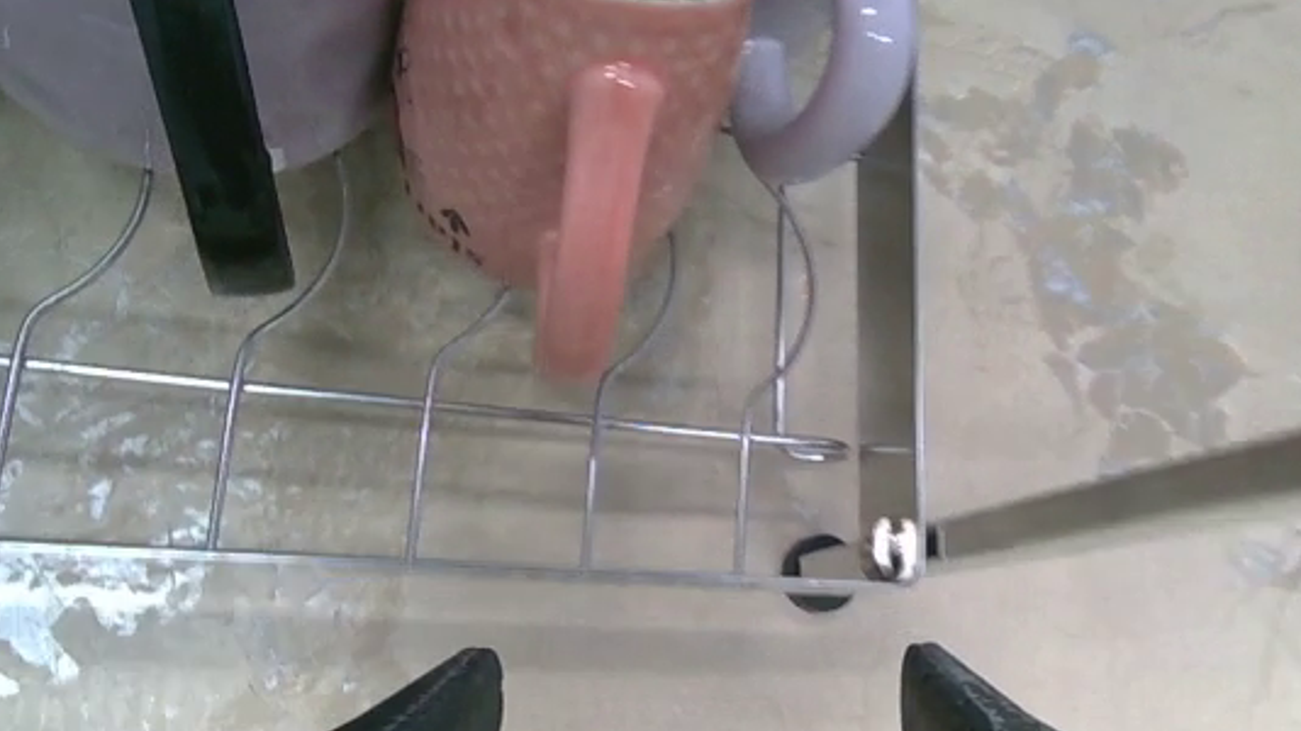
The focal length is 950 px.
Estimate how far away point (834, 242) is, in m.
0.31
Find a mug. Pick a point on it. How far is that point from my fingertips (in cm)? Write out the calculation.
Where the fingertips would meet: pixel (700, 667), depth ≈ 14.8 cm
Mug: pixel (571, 42), depth ≈ 14.6 cm
Ahead = object depth − fingertip depth = 14.6 − 14.8 = -0.2 cm
Right of the fingertips ≈ -2.0 cm
Down from the fingertips ≈ -9.7 cm
Straight-line distance = √(ahead² + right² + down²) = √((-0.2)² + (-2.0)² + (-9.7)²) = 9.9 cm
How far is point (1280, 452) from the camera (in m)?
0.14
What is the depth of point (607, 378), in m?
0.27
